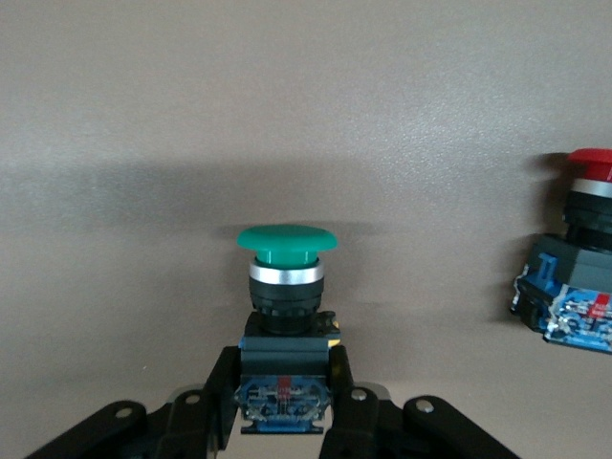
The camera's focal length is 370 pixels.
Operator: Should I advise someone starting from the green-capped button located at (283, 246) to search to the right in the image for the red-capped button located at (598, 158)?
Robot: Yes
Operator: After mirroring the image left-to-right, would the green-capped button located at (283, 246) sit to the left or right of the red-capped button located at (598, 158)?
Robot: Right
